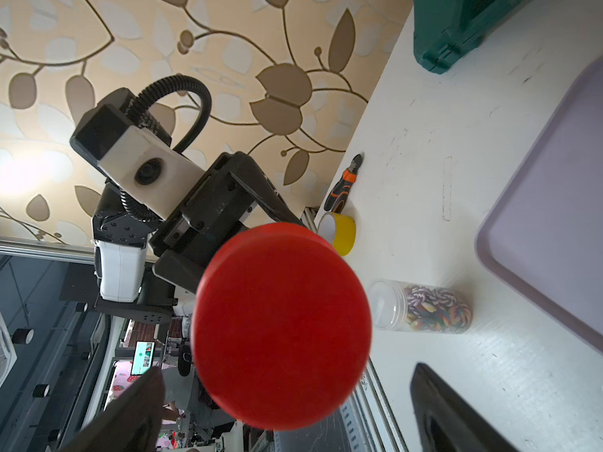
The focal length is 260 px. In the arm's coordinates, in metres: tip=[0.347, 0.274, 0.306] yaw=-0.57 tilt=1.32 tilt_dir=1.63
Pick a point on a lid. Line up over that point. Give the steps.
Lid: at (280, 323)
Going straight down, the gripper lands at: (282, 382)
Error right in the picture ≈ 0.004 m
Error up in the picture ≈ 0.018 m
Picture right, in the arm's axes = (cos(yaw), sin(yaw)) = (cos(-0.57), sin(-0.57)) = (0.842, -0.540)
Picture up, in the arm's axes = (-sin(yaw), cos(yaw)) = (0.540, 0.842)
Move = error right × picture right + error up × picture up = 0.004 × (0.842, -0.540) + 0.018 × (0.540, 0.842) = (0.013, 0.013) m
Goal = tip + move = (0.347, 0.274) + (0.013, 0.013) = (0.360, 0.287) m
Distance to move = √(0.013² + 0.013²) = 0.018 m
Lined up before the move (within 0.02 m)? 0.018 < 0.02, so yes
